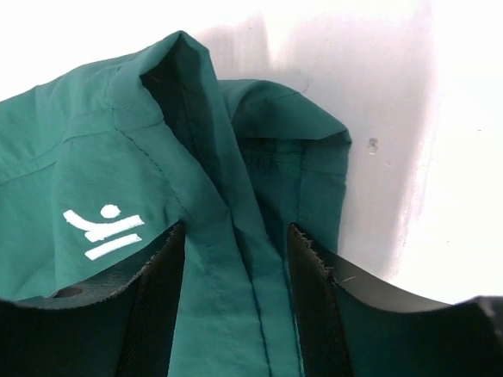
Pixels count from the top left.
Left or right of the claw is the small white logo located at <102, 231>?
left
